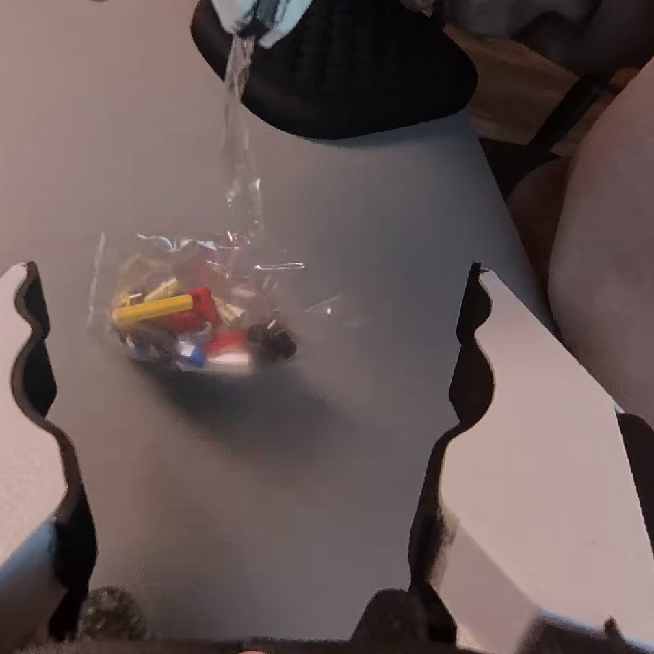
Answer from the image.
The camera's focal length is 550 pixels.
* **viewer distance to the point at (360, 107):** 303 mm
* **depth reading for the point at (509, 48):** 2245 mm
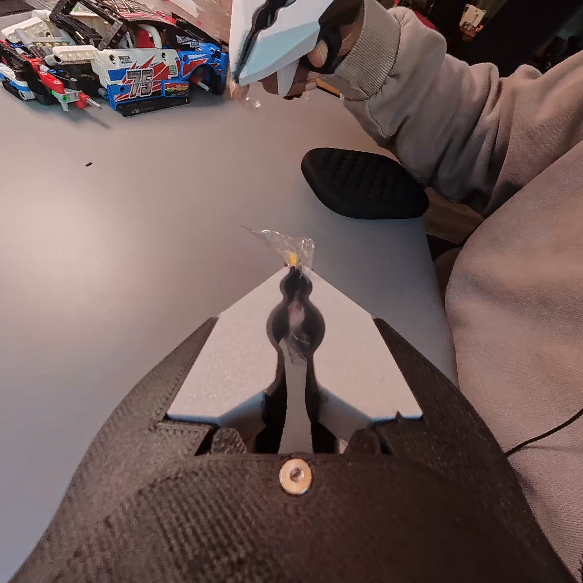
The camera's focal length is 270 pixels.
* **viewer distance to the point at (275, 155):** 351 mm
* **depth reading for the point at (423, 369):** 76 mm
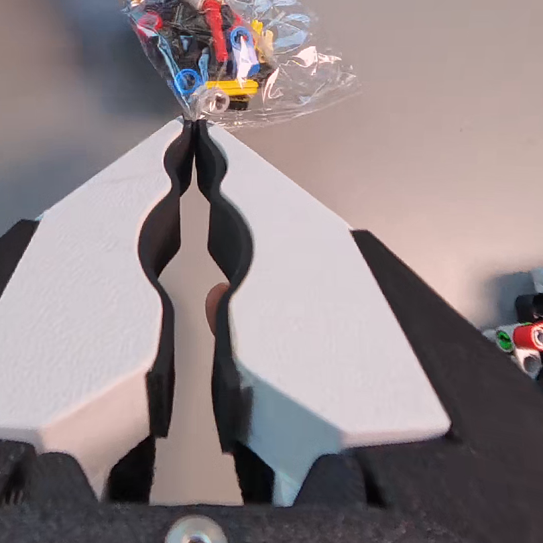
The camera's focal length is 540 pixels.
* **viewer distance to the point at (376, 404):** 73 mm
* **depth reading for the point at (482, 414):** 74 mm
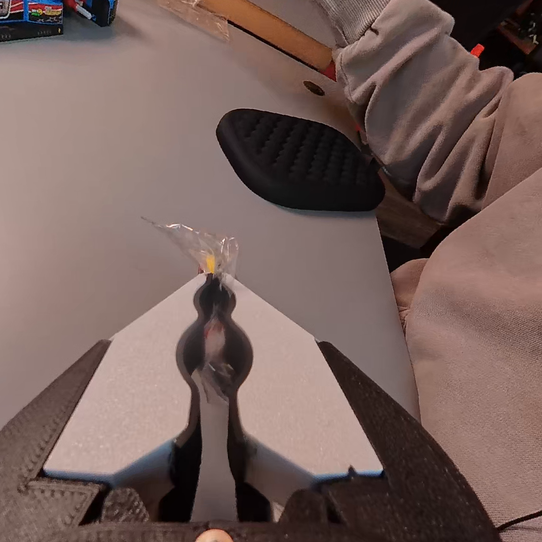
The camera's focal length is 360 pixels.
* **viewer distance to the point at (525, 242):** 258 mm
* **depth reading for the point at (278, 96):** 486 mm
